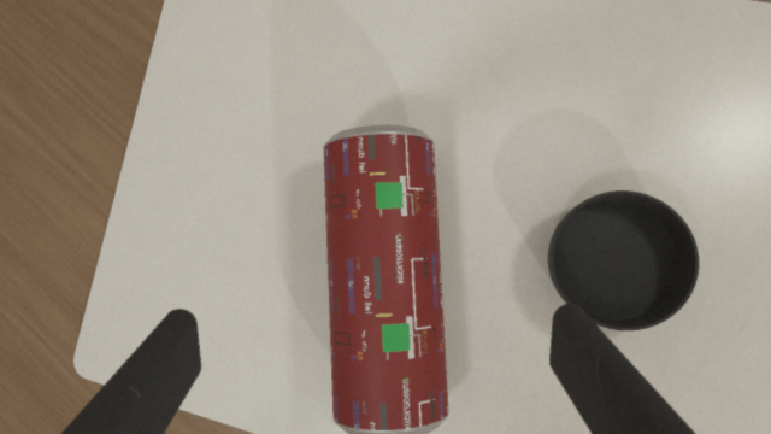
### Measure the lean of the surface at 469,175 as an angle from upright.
90°.

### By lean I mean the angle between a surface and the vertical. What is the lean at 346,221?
64°.

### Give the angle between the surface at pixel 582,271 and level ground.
0°.

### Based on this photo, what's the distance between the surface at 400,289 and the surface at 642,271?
12 centimeters.

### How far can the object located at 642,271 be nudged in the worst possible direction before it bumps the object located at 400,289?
5 centimeters.

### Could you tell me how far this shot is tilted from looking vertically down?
11°.

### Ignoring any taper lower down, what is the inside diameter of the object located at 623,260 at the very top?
6 centimeters.

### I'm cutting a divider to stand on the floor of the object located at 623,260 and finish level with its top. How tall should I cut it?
2 centimeters.

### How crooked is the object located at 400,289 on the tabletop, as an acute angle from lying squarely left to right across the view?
87°.

